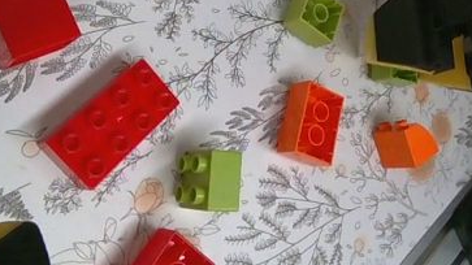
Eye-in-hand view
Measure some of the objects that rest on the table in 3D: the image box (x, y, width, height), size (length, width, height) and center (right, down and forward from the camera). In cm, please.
1. green toy brick: [176, 151, 66, 61], [3.0, 2.5, 3.2], [-1.8, 2.6, 28.5] cm
2. orange toy brick: [277, 81, 68, 85], [5.0, 3.6, 2.3], [4.6, -0.5, 33.3] cm

